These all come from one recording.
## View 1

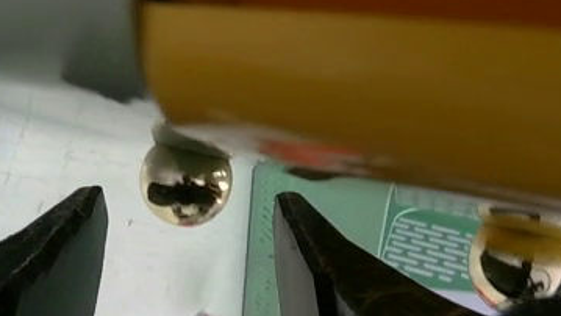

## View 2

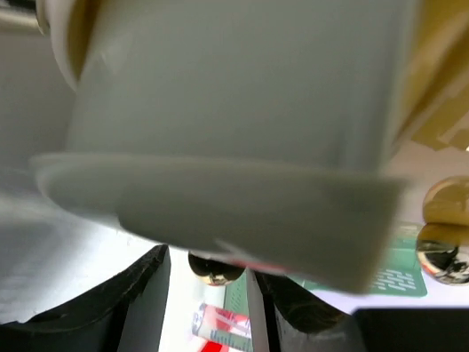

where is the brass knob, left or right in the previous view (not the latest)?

Right.

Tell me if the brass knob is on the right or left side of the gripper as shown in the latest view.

Right.

